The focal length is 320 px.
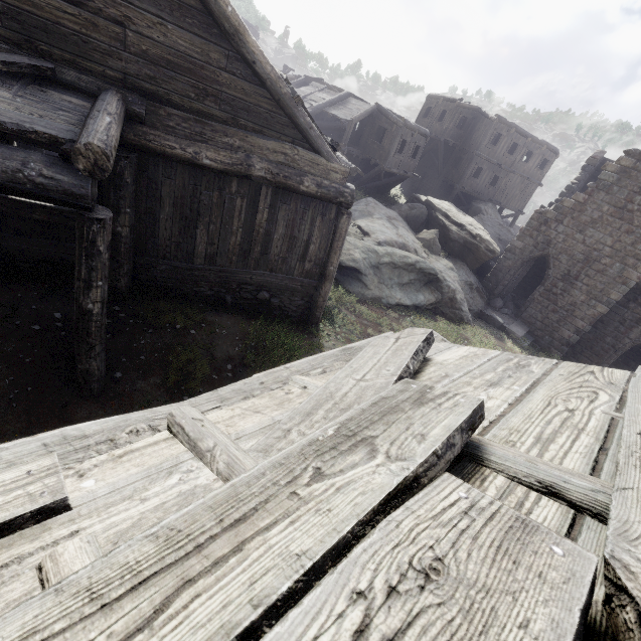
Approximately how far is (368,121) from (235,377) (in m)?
21.8

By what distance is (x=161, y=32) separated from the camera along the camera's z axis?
504cm

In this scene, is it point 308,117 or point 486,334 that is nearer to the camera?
point 308,117

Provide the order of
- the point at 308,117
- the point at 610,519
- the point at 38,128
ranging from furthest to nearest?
the point at 308,117 → the point at 38,128 → the point at 610,519

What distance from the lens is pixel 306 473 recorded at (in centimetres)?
114

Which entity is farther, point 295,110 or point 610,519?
point 295,110

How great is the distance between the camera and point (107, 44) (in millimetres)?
4973

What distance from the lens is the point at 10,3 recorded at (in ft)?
14.6

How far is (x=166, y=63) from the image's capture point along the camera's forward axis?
17.4 ft

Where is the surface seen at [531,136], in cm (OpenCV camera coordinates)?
(1838, -1604, 2802)

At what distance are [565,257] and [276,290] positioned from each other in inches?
696

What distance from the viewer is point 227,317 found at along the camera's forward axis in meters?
7.96

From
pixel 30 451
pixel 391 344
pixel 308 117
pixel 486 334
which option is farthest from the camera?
pixel 486 334

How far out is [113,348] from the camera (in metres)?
6.34

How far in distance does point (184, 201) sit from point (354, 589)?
23.5 feet

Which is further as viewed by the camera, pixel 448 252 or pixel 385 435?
pixel 448 252

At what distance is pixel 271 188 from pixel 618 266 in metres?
18.9

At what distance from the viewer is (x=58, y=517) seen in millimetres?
1219

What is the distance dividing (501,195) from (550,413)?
35.3m

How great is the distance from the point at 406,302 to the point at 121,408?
1166cm

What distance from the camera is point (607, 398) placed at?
2012 millimetres

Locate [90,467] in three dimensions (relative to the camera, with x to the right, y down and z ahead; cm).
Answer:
(-110, 70, 153)

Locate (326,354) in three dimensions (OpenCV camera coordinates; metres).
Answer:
(0.05, 0.31, 2.91)
